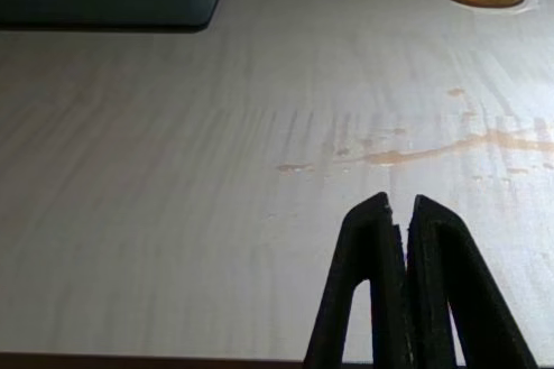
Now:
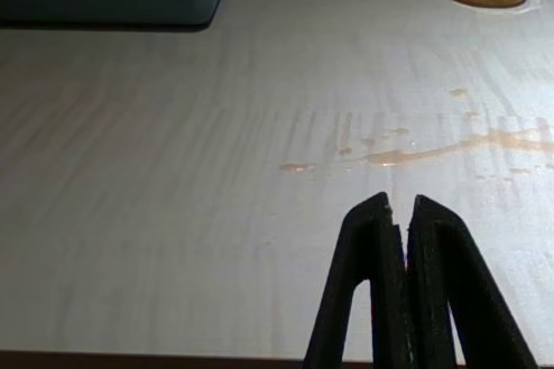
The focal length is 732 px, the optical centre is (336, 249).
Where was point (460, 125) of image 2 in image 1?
[458, 125]
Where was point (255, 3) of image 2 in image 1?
[252, 4]
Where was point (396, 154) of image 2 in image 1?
[394, 154]
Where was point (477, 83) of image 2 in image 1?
[474, 83]
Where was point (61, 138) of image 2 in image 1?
[58, 139]
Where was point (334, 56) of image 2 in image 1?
[332, 57]
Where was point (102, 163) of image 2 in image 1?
[100, 164]
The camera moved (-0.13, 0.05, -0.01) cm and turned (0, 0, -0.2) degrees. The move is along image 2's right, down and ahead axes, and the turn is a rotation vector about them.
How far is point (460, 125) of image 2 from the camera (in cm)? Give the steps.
In image 1: (458, 125)
Lens distortion: small
Corrected for the turn = (458, 125) rotated by (0, 0, 0.2) degrees = (458, 125)
Shift in x = 458 - 460 = -2 px, too small to triangulate
Estimated depth ~ 39.9 cm
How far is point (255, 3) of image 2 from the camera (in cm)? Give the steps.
In image 1: (252, 4)
Lens distortion: small
Corrected for the turn = (252, 4) rotated by (0, 0, 0.2) degrees = (253, 4)
Shift in x = 253 - 255 = -2 px, too small to triangulate
Estimated depth ~ 52.1 cm
